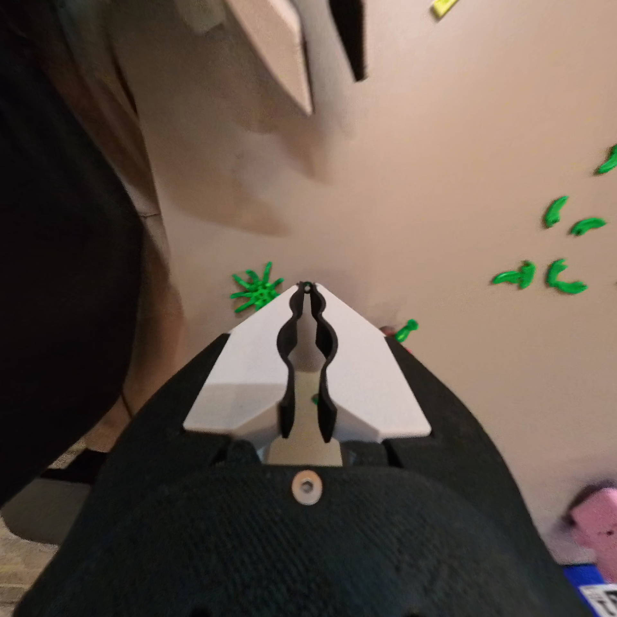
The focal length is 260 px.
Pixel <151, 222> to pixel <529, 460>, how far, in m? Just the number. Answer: 0.373
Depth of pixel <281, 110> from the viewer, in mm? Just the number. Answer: 159
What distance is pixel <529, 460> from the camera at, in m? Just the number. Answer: 0.217
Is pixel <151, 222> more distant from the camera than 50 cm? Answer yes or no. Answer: no
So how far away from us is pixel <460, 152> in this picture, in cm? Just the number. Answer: 16.0
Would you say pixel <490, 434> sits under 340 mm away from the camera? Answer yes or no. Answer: yes
